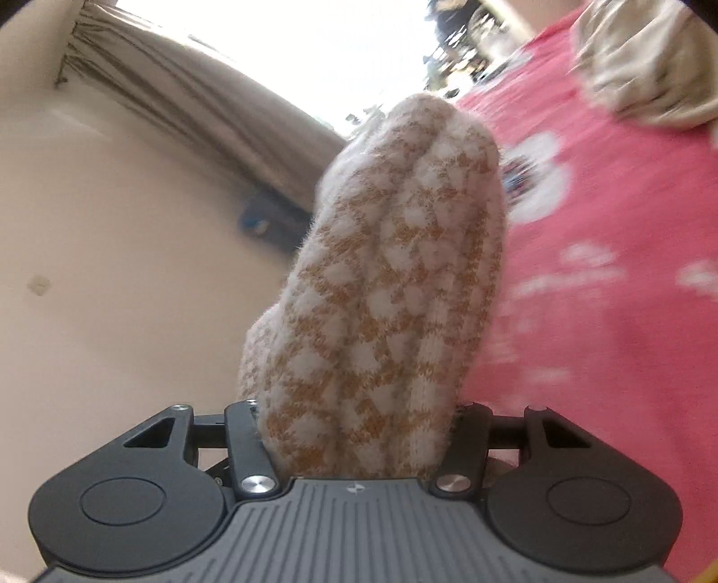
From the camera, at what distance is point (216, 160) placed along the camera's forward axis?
5.191 feet

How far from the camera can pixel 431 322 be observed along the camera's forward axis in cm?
7.6

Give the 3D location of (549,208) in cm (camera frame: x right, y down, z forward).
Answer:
(22.4, -11.5, 33.2)

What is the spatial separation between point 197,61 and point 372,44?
1.383 metres

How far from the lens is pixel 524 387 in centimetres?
26.0

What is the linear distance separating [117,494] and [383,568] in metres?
0.049

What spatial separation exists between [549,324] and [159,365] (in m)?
1.257

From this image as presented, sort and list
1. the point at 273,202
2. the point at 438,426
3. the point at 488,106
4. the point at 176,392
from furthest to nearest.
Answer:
the point at 273,202 → the point at 176,392 → the point at 488,106 → the point at 438,426

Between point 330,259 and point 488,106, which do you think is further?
point 488,106

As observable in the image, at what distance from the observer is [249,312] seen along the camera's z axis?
5.007ft

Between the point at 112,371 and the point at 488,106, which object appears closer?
the point at 488,106

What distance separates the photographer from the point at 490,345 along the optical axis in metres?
0.317

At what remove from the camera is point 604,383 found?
0.652ft

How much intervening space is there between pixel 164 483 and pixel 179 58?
1906 millimetres

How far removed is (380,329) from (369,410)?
0.72 inches

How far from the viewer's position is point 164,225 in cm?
139.1

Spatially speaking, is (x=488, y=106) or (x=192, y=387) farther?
(x=192, y=387)

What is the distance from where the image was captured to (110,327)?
3.320 feet

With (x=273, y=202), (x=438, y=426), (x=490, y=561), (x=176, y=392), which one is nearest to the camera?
(x=490, y=561)

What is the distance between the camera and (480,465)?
62mm

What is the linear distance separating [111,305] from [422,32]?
2298 millimetres

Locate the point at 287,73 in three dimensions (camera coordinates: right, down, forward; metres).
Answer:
(-0.532, -1.801, 2.087)

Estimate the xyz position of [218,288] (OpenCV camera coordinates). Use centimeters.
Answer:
(-64.0, -8.7, 146.3)
